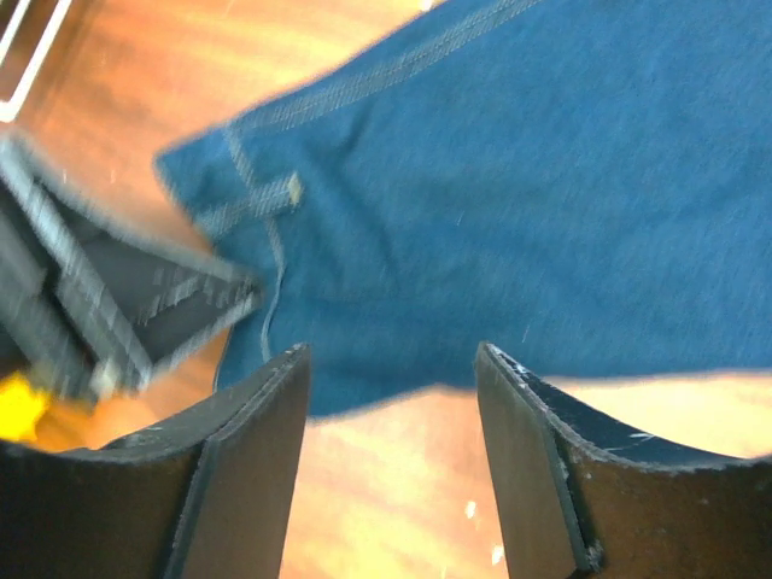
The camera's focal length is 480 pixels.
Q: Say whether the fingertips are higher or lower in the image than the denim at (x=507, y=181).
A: lower
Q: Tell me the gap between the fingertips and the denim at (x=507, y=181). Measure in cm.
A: 12.2 centimeters
